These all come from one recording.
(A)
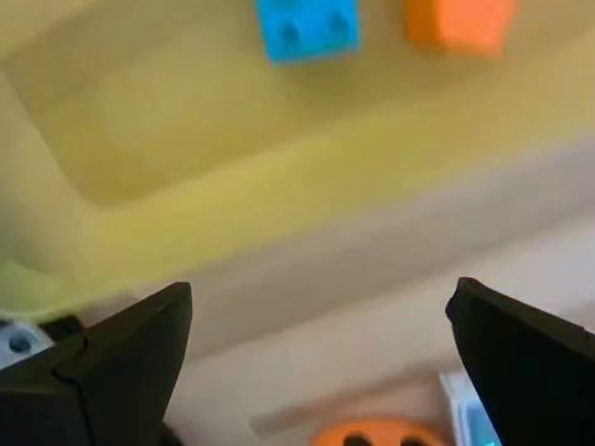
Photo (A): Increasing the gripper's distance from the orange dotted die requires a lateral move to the left.
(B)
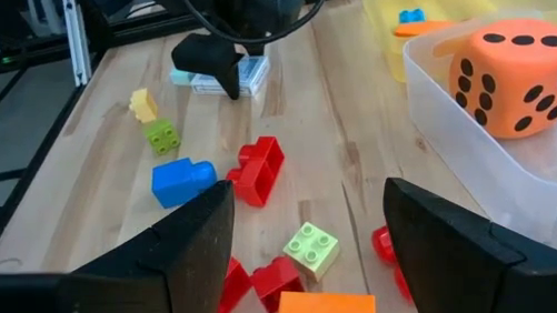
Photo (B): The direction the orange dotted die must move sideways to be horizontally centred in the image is left.
